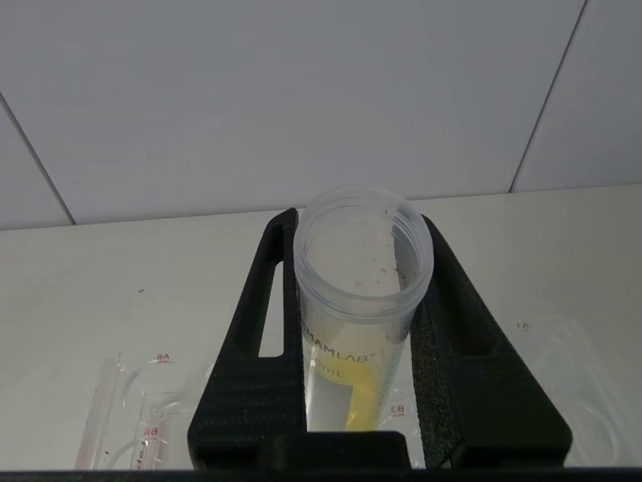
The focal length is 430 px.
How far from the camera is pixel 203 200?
38.1 centimetres

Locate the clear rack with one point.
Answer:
(158, 402)

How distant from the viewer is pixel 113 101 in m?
0.304

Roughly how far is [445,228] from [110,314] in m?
0.282

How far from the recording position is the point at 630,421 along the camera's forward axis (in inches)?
10.57

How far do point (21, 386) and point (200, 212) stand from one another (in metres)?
0.186

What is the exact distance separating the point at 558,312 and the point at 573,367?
0.044 m

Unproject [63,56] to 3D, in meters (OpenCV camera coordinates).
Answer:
(-0.170, -0.121, 0.278)

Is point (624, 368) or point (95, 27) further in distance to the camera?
point (624, 368)

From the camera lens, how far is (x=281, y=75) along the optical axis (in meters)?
0.307

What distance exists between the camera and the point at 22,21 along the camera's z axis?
260 millimetres

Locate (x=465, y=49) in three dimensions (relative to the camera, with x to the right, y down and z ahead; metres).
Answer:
(0.105, -0.138, 0.311)

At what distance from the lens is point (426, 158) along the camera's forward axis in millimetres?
376

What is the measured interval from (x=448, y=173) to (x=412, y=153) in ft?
0.145

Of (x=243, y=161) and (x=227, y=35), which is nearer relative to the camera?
(x=227, y=35)

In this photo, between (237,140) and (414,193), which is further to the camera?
(414,193)

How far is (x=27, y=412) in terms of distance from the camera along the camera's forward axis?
0.271 m

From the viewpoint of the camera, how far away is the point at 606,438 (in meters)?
0.261
